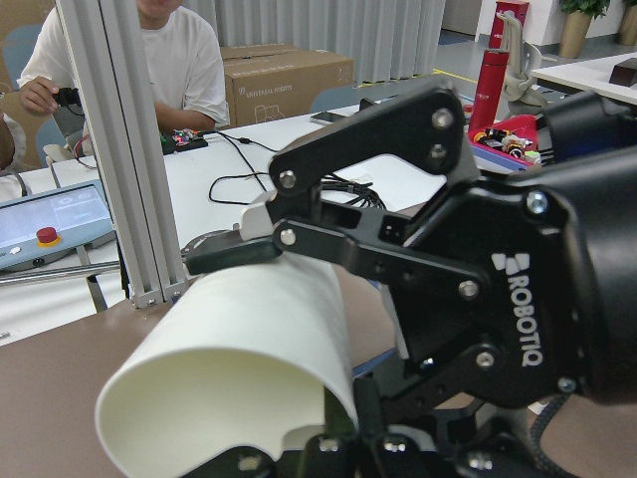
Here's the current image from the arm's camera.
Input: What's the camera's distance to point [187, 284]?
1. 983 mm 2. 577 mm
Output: 2
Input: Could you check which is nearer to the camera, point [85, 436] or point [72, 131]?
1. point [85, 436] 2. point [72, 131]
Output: 1
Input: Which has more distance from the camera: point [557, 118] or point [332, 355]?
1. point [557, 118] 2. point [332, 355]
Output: 1
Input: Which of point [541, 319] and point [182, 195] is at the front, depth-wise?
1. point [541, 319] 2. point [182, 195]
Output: 1
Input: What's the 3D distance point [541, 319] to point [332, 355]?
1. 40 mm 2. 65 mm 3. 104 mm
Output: 2
